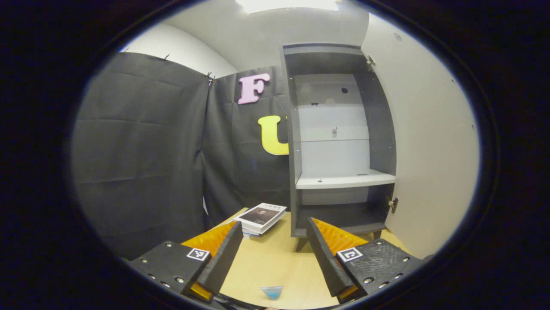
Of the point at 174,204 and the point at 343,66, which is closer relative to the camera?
the point at 343,66

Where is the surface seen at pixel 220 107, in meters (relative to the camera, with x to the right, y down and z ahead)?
(-0.500, -0.516, 1.146)

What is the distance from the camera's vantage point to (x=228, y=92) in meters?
1.139

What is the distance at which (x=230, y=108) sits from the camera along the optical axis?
111.6 centimetres

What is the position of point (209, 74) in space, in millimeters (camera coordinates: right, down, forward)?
(-756, -1101, 1230)

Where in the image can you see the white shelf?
(343, 179)

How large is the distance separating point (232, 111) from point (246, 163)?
53.1cm

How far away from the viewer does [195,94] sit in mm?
1074

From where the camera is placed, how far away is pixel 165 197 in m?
0.712

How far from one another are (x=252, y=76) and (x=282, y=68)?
0.866m

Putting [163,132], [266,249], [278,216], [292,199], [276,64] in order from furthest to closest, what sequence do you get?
1. [276,64]
2. [163,132]
3. [278,216]
4. [266,249]
5. [292,199]

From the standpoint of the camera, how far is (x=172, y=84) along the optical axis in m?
0.797

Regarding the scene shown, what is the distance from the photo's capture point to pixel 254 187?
1.044 m

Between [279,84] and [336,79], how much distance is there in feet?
1.743

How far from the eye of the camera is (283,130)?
99.1 centimetres

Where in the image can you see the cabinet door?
(429, 142)

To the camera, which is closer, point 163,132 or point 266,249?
point 266,249

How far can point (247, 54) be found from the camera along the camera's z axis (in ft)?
6.871

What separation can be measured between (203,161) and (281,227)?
0.881 m
